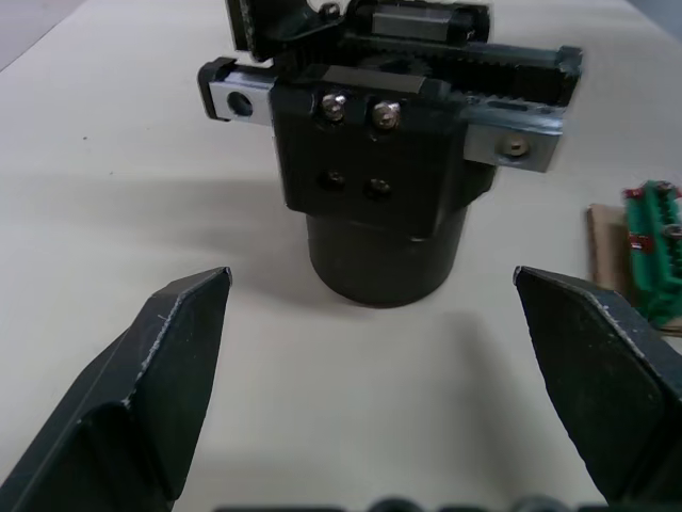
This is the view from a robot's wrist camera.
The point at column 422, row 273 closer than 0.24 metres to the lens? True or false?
True
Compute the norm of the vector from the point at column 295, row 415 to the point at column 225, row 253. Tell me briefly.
Estimated: 0.059 metres.
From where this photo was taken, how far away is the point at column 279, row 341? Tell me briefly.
Roughly 0.112 metres.
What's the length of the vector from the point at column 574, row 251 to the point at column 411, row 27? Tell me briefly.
roughly 0.086 metres
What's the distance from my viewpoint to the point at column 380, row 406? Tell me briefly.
Around 0.099 metres.
